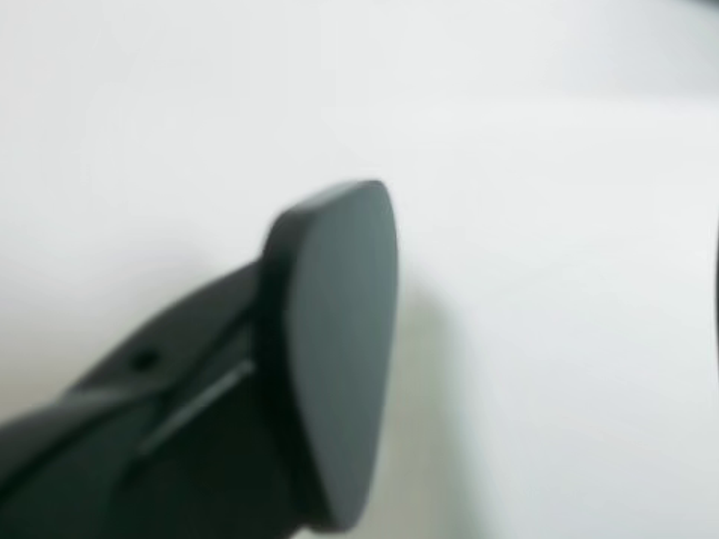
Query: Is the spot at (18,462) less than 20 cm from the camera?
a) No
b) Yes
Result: b
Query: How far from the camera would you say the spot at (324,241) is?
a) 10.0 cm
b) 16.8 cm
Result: a
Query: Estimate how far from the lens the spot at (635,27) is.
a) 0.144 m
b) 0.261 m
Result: b
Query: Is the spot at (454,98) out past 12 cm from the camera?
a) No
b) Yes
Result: b
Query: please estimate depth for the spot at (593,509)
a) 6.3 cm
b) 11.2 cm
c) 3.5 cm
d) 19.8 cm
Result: d
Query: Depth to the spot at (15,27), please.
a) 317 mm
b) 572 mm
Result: a
